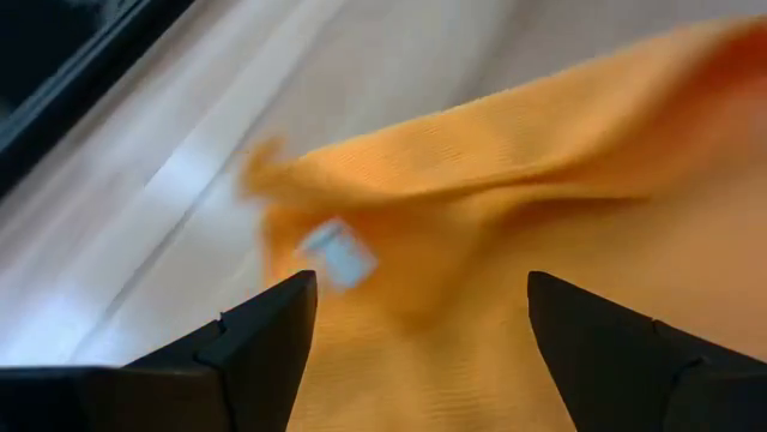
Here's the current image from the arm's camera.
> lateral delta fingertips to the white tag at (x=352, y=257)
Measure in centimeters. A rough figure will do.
Left 2 centimeters
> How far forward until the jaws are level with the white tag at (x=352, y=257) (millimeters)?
32 millimeters
